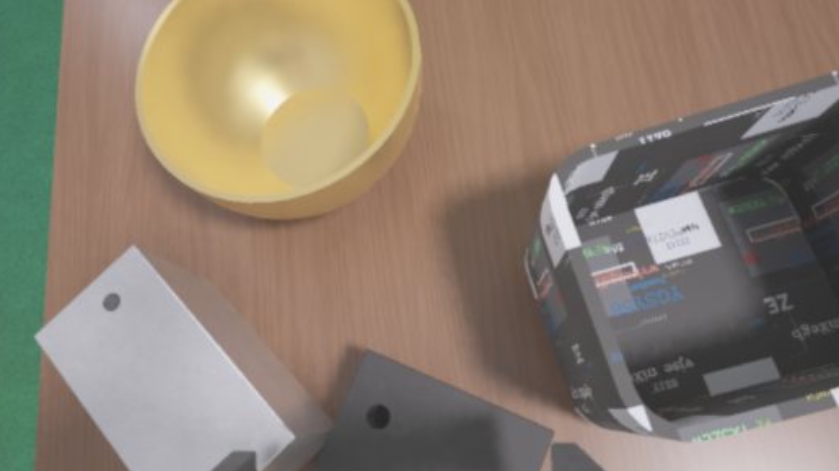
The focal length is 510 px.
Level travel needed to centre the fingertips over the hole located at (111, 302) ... 12.7 cm
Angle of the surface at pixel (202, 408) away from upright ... 90 degrees
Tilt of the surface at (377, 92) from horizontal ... 43 degrees
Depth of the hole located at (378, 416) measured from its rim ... 1.6 cm
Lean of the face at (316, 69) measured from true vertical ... 50 degrees
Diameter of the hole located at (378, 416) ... 1.0 cm
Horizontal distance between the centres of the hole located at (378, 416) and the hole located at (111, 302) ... 10.4 cm
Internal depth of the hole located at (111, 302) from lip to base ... 0.8 cm
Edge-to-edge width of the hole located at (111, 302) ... 0.7 cm
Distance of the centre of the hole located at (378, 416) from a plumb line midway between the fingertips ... 2.5 cm
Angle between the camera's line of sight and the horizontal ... 70 degrees
